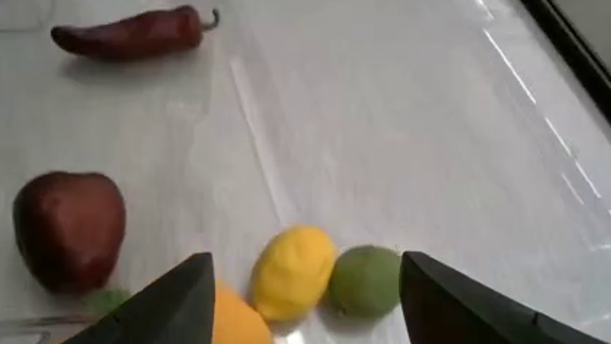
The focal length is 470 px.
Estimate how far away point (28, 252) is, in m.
0.28
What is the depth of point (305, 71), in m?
0.46
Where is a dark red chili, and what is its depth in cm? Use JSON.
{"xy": [136, 31], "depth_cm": 40.5}
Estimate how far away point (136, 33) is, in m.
0.40
